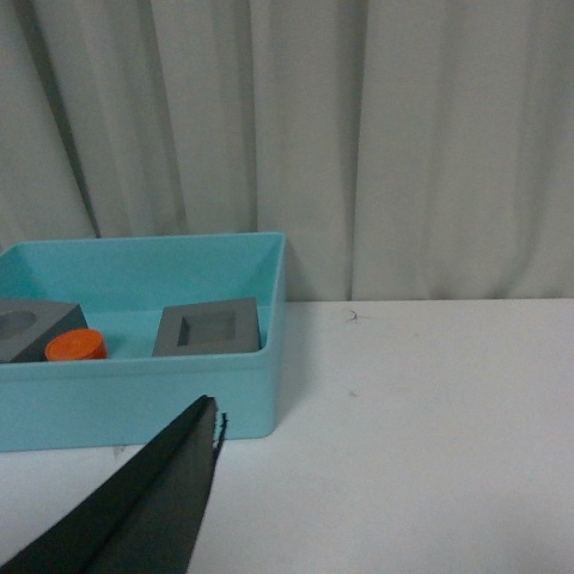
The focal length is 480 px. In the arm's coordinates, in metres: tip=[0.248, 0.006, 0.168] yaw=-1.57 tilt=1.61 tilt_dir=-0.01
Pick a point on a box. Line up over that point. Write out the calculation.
Box: at (117, 402)
Going straight down, the gripper lands: below the image
Offset right in the image ≈ -0.196 m
Offset up in the image ≈ 0.222 m
Image right, in the arm's axes = (cos(yaw), sin(yaw)) = (cos(-1.57), sin(-1.57)) = (0.001, -1.000)
Image up, in the arm's axes = (-sin(yaw), cos(yaw)) = (1.000, 0.001)
Move = offset right × image right + offset up × image up = -0.196 × (0.001, -1.000) + 0.222 × (1.000, 0.001) = (0.222, 0.196) m
Target = tip + move = (0.248, 0.006) + (0.222, 0.196) = (0.470, 0.202) m
Distance to move = √(0.222² + 0.196²) = 0.296 m
Already lined up (within 0.02 m)? 0.296 ≥ 0.02, so no
